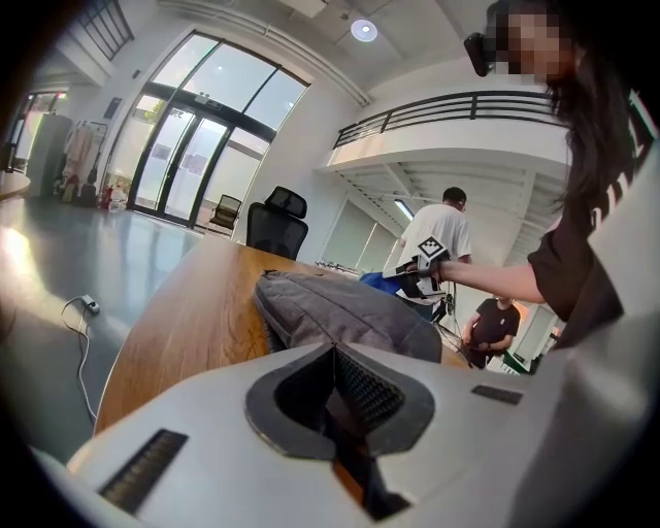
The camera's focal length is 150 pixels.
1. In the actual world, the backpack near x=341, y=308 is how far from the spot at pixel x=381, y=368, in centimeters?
14.0 centimeters.
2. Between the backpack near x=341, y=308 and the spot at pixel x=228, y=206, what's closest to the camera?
The backpack near x=341, y=308.
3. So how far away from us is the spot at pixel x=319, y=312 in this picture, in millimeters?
210 millimeters.
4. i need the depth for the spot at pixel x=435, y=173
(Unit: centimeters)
198.3 centimeters.
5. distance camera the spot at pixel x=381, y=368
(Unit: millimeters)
76 millimeters.
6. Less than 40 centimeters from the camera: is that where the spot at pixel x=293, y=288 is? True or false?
True.
